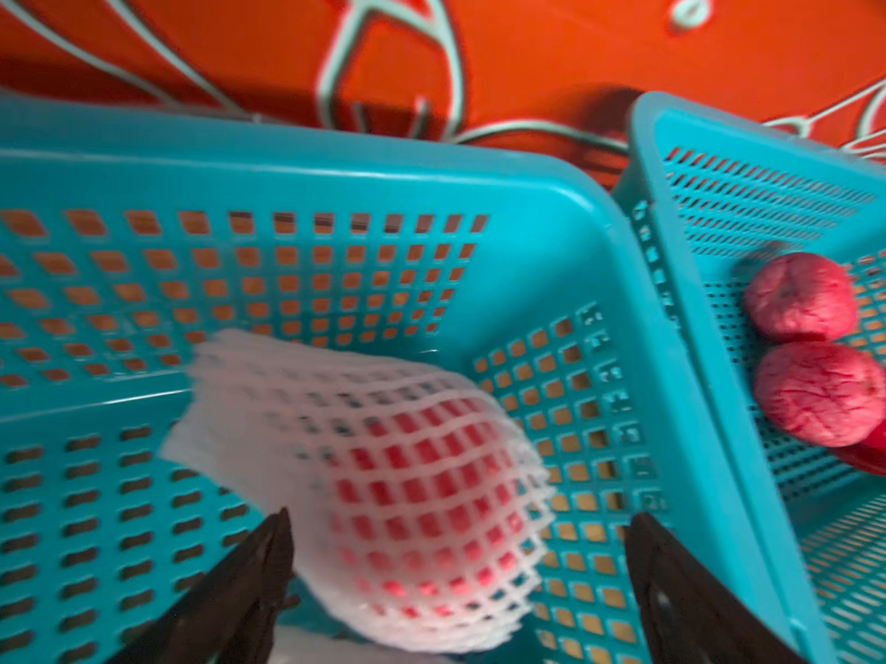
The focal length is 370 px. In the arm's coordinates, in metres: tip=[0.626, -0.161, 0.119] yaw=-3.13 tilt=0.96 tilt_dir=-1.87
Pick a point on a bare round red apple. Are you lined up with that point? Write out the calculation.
Bare round red apple: pixel (802, 305)
Where the gripper would land, going straight down: (439, 527)
Error right in the picture ≈ 0.299 m
Error up in the picture ≈ 0.135 m
Picture right, in the arm's axes = (cos(yaw), sin(yaw)) = (cos(-3.13), sin(-3.13)) = (-1.000, -0.012)
Picture up, in the arm's axes = (-sin(yaw), cos(yaw)) = (0.012, -1.000)
Move = error right * picture right + error up * picture up = 0.299 * (-1.000, -0.012) + 0.135 * (0.012, -1.000) = (-0.297, -0.139) m
New position = tip + move = (0.626, -0.161) + (-0.297, -0.139) = (0.329, -0.300) m
Length of the move = sqrt((-0.297)^2 + (-0.139)^2) = 0.328 m
Lined up (within 0.02 m)? 0.328 >= 0.02, so no
